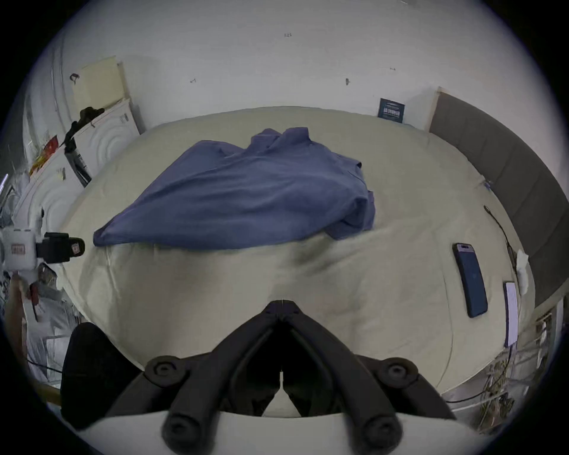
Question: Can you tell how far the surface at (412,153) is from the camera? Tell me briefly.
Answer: Maybe 420 mm.

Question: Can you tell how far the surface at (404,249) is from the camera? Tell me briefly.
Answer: Maybe 225 mm.

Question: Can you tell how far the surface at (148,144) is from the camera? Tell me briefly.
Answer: Maybe 613 mm.

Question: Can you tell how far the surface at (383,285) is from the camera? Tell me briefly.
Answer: Maybe 196 mm.

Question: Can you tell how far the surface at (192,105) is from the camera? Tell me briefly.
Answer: Maybe 869 mm.

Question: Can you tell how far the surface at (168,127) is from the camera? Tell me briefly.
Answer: Maybe 783 mm.

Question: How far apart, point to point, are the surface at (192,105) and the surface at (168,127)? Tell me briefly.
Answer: Roughly 253 mm.

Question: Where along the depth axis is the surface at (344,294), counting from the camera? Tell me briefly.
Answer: Somewhere near 194 mm.

